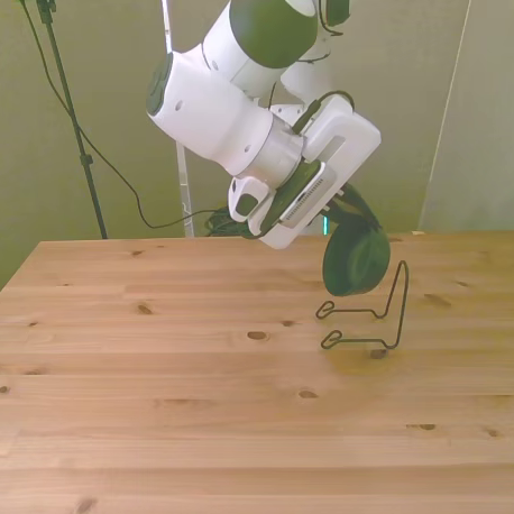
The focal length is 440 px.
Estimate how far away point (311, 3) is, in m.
0.456
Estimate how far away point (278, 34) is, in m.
0.446
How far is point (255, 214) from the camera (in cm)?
56.2
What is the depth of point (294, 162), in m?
0.508
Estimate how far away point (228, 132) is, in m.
0.476
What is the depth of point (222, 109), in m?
0.466
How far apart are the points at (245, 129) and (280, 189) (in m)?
0.092
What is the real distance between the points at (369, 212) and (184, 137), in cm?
26.7
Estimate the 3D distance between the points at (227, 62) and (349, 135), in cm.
16.1
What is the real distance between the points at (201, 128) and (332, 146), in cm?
15.9
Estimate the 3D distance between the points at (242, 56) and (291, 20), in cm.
6.2
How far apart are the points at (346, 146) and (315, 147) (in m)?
0.036
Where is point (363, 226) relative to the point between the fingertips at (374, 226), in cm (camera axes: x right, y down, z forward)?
-2.0, 0.1, -1.5
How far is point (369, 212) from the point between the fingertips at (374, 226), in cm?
3.3
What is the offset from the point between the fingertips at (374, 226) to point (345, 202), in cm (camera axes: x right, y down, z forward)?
-5.1, -2.7, -4.0
